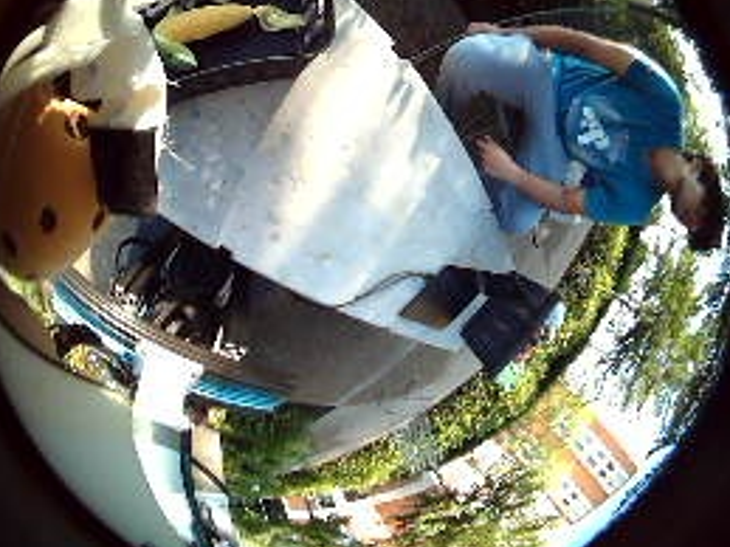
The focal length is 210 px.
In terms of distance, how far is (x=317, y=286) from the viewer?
0.57 meters

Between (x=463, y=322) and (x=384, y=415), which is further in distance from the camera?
(x=384, y=415)

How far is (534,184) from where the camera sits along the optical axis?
1.699 ft

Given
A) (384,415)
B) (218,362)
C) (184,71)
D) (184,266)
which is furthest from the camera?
(384,415)

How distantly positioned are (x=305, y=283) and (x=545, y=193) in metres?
0.77

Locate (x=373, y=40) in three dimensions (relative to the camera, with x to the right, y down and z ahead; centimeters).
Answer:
(2.6, -45.7, 25.9)

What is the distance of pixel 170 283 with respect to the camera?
483mm

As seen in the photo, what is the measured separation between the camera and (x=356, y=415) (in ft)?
9.40

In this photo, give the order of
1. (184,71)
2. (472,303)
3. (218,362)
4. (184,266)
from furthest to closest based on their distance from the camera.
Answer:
(472,303)
(184,266)
(218,362)
(184,71)

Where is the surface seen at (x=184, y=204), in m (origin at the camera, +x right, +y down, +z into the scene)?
(-0.366, -0.120, 0.324)

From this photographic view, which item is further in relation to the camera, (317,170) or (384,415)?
(384,415)

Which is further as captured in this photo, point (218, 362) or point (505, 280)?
point (505, 280)

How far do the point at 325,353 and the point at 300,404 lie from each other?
100.1 cm

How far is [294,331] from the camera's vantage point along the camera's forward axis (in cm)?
145.9

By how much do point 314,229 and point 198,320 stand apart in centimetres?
45.0

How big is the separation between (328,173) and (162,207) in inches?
14.43

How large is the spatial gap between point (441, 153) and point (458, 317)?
79.8cm

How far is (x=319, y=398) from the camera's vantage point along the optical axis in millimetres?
2161

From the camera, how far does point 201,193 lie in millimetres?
325

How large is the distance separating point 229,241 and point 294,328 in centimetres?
114.6

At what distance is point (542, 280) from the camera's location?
2843 mm

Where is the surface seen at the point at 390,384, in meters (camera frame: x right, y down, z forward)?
(0.322, 1.409, 2.587)

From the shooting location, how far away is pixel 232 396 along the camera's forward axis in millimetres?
433
